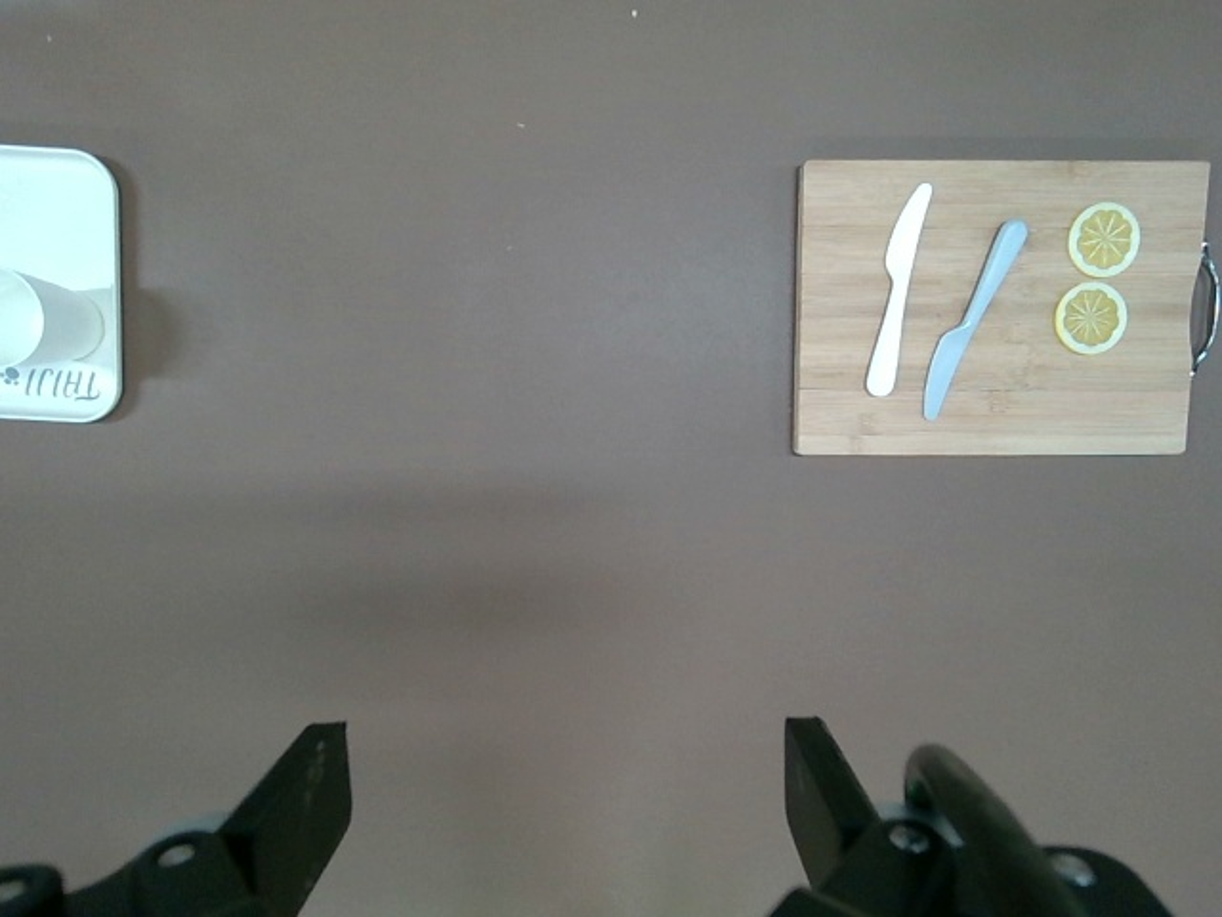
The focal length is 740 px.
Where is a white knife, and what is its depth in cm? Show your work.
Location: (902, 249)
Endpoints: (875, 396), (915, 190)
Size in the image = sqrt((915 - 875)**2 + (396 - 190)**2) = 210 px
Real size ~ 16.7 cm
Distance from the camera = focal length * real size / size in the image = 740 * 16.7 / 210 = 58.8 cm
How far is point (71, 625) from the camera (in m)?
0.644
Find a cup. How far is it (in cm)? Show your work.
Location: (48, 323)
Endpoints: (51, 283), (51, 362)
Size in the image = 362 - 283 = 79 px
Real size ~ 5.9 cm
Distance from the camera = focal length * real size / size in the image = 740 * 5.9 / 79 = 55.3 cm
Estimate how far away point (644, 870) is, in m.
0.669
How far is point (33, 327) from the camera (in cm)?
53.4
